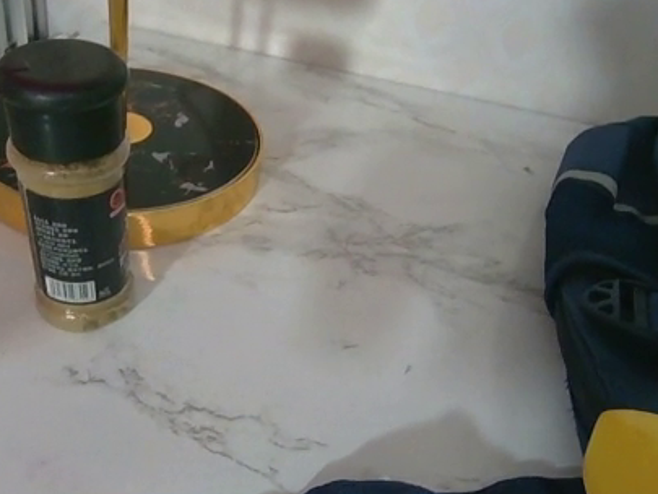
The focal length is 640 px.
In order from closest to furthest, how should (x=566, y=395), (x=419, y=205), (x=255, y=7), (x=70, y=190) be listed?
(x=70, y=190)
(x=566, y=395)
(x=419, y=205)
(x=255, y=7)

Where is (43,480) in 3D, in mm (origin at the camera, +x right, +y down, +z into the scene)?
(-92, 75, 195)

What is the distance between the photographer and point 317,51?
19.18 inches

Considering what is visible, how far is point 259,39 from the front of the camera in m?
0.489

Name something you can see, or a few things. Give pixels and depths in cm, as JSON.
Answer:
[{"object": "stand", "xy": [168, 156], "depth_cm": 31.9}, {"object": "spice jar", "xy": [72, 186], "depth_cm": 20.2}]

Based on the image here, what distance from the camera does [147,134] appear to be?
1.089 ft

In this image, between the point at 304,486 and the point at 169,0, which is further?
the point at 169,0

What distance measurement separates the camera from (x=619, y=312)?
262mm

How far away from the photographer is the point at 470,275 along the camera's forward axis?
320 millimetres

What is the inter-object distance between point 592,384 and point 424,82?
0.299m

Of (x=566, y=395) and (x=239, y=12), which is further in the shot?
(x=239, y=12)

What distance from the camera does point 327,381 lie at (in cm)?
25.0

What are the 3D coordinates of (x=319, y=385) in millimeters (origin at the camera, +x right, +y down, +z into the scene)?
(-4, 54, 247)

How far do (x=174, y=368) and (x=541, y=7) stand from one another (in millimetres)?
354

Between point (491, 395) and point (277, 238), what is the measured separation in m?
0.123

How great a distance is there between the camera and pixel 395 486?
0.216 metres

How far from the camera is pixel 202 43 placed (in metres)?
0.491

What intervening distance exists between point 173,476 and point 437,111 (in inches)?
13.15
